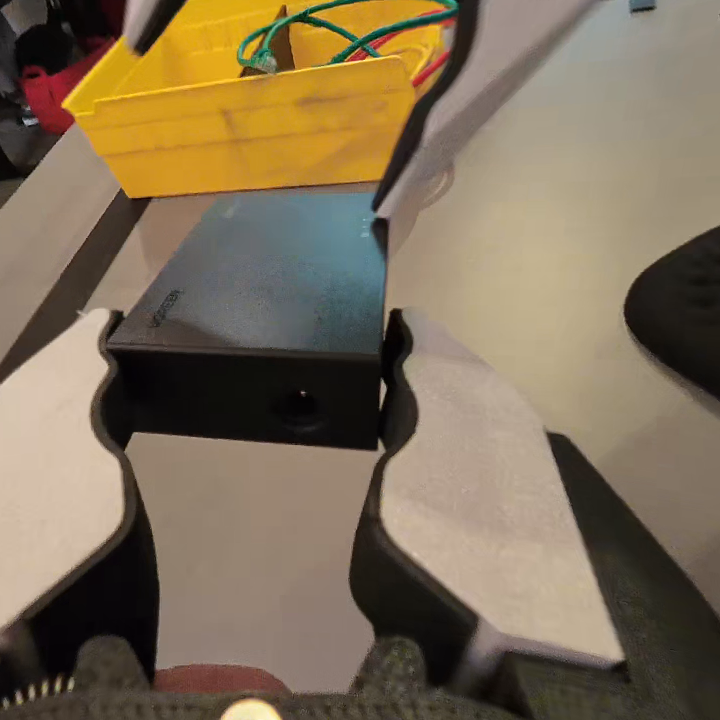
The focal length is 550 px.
point x=678, y=418 range from camera:
30.1cm
Distance (point x=678, y=418, point x=215, y=54):
54.4cm
point x=246, y=312 distance to camera:
10.8cm
